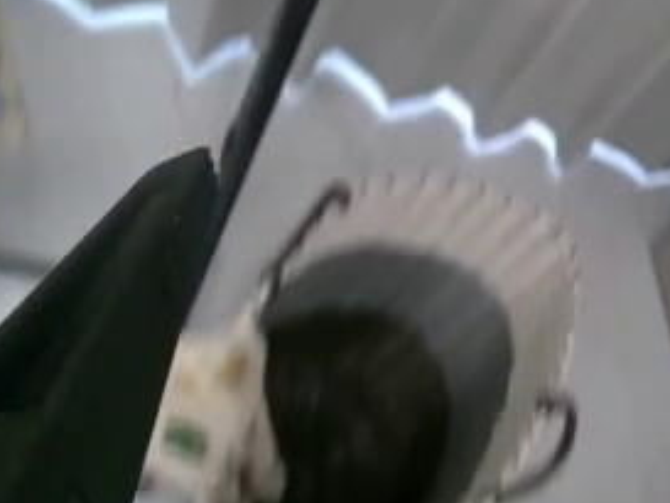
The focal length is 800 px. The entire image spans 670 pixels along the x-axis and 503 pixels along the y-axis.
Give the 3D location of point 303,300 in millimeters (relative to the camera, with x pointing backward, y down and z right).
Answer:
(-1078, 61, -39)

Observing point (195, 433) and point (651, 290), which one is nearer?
point (195, 433)

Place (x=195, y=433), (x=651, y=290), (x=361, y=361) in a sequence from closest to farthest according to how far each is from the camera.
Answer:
(x=195, y=433), (x=361, y=361), (x=651, y=290)

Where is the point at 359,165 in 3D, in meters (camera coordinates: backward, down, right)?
(-1.440, -0.157, 0.045)

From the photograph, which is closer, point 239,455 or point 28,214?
point 239,455

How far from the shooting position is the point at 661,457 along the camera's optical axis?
1.358m

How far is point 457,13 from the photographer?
132.7cm

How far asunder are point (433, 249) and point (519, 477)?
0.336 metres

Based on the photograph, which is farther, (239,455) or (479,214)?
(479,214)

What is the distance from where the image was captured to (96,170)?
1278 mm

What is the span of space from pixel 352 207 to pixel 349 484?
0.474 m

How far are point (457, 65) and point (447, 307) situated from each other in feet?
1.785

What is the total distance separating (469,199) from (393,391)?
38.5cm

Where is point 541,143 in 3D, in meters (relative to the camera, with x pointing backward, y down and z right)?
(-1.601, -0.224, 0.423)

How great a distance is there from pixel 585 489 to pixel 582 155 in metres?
0.666

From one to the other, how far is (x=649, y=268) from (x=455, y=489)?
809 mm

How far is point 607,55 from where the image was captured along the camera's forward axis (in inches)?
53.75

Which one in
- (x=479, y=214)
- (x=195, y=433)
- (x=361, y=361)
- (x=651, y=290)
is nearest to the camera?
(x=195, y=433)

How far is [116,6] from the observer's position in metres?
1.383

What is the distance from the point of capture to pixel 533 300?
39.29 inches

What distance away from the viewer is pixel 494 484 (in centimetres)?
79.1

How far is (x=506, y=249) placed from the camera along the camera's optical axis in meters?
1.006

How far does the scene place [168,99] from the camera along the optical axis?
1372mm
